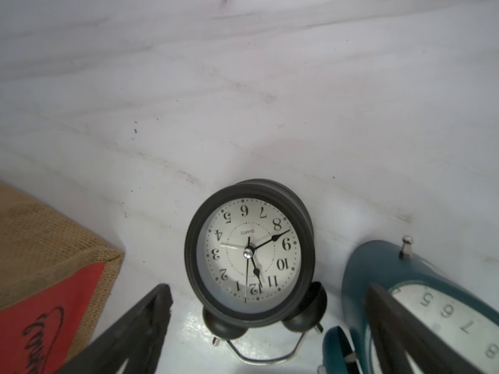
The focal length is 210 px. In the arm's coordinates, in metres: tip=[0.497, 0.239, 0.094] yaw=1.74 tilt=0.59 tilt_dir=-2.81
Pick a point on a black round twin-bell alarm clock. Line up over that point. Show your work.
Black round twin-bell alarm clock: at (249, 256)
Where the gripper would land: (273, 275)
Gap right in the image ≈ -0.015 m
Gap up in the image ≈ 0.010 m
Image right, in the arm's axes = (cos(yaw), sin(yaw)) = (cos(1.74), sin(1.74)) = (-0.168, 0.986)
Image up, in the arm's axes = (-sin(yaw), cos(yaw)) = (-0.986, -0.168)
Move = gap right × image right + gap up × image up = -0.015 × (-0.168, 0.986) + 0.010 × (-0.986, -0.168) = (-0.007, -0.016) m
Goal = tip + move = (0.497, 0.239) + (-0.007, -0.016) = (0.490, 0.223) m
Length of the move = √((-0.007)² + (-0.016)²) = 0.017 m
Lined up before the move (within 0.02 m)? 0.017 < 0.02, so yes
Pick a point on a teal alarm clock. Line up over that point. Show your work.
Teal alarm clock: at (454, 311)
Where the gripper would land: (273, 275)
Gap right in the image ≈ 0.094 m
Gap up in the image ≈ -0.011 m
Image right, in the arm's axes = (cos(yaw), sin(yaw)) = (cos(1.74), sin(1.74)) = (-0.168, 0.986)
Image up, in the arm's axes = (-sin(yaw), cos(yaw)) = (-0.986, -0.168)
Move = gap right × image right + gap up × image up = 0.094 × (-0.168, 0.986) + (-0.011) × (-0.986, -0.168) = (-0.005, 0.095) m
Goal = tip + move = (0.497, 0.239) + (-0.005, 0.095) = (0.492, 0.334) m
Length of the move = √((-0.005)² + 0.095²) = 0.095 m
Lined up before the move (within 0.02 m)? 0.095 ≥ 0.02, so no
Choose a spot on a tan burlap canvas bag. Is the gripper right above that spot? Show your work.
Tan burlap canvas bag: at (38, 287)
Where the gripper would land: (273, 275)
Gap right in the image ≈ -0.150 m
Gap up in the image ≈ -0.011 m
Image right, in the arm's axes = (cos(yaw), sin(yaw)) = (cos(1.74), sin(1.74)) = (-0.168, 0.986)
Image up, in the arm's axes = (-sin(yaw), cos(yaw)) = (-0.986, -0.168)
Move = gap right × image right + gap up × image up = -0.150 × (-0.168, 0.986) + (-0.011) × (-0.986, -0.168) = (0.036, -0.146) m
Goal = tip + move = (0.497, 0.239) + (0.036, -0.146) = (0.533, 0.093) m
Length of the move = √(0.036² + (-0.146)²) = 0.150 m
Lined up (within 0.02 m)? 0.150 ≥ 0.02, so no
